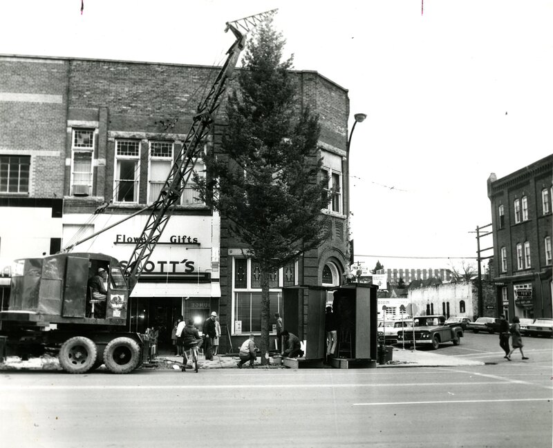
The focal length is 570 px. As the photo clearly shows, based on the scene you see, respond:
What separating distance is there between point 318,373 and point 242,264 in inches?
323

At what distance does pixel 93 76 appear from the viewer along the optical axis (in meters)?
22.6

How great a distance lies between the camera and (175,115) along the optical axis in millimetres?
22984

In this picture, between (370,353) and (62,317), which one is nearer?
(62,317)

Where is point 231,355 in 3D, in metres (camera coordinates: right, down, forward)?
(-1.70, 4.95, 21.52)

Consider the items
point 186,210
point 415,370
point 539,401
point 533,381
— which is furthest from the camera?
point 186,210

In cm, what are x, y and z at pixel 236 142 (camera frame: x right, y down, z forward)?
(-140, -282, 1980)

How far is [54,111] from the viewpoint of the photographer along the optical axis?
22.2 m

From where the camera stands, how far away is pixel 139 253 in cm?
1917

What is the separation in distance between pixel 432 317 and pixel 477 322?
678 centimetres

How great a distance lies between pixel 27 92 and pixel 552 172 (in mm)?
19614

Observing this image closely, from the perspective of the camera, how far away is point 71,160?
73.0 ft

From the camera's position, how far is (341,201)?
25.5 metres

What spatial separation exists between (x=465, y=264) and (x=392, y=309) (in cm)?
571

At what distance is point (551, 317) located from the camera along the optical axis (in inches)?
570

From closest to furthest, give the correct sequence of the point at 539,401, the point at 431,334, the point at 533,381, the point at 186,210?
1. the point at 539,401
2. the point at 533,381
3. the point at 186,210
4. the point at 431,334

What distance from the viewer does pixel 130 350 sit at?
1541 centimetres

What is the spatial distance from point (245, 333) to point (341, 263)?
5.17 metres

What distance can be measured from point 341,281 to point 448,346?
8.01 m

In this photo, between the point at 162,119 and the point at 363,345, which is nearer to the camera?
the point at 363,345

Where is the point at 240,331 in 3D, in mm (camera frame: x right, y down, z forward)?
(-1427, 4240, 22547)

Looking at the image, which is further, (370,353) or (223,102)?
(223,102)

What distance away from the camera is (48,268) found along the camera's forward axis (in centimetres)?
1482
